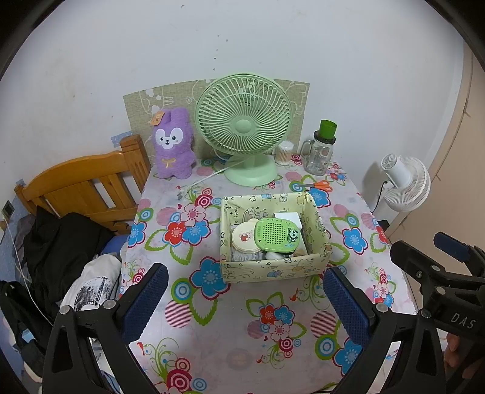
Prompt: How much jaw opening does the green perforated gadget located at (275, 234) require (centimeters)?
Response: 9.3 cm.

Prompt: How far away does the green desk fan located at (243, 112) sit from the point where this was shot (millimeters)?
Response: 340 mm.

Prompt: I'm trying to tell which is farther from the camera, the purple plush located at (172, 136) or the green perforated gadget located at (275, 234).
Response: The purple plush.

